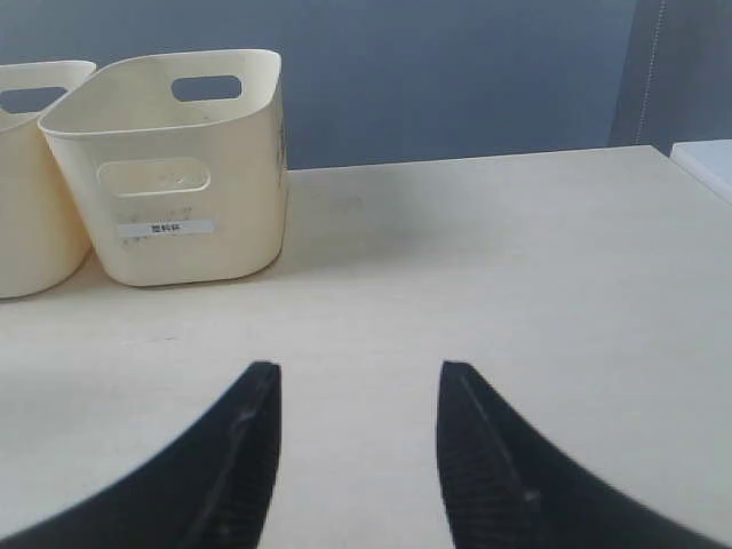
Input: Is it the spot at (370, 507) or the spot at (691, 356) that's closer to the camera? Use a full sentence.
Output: Of the spot at (370, 507) and the spot at (691, 356), the camera is closer to the spot at (370, 507).
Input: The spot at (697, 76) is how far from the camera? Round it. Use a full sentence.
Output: The distance from the camera to the spot at (697, 76) is 90 centimetres.
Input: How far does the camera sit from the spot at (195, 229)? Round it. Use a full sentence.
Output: The spot at (195, 229) is at a depth of 45 centimetres.
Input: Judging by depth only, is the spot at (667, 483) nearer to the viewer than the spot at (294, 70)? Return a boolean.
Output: true
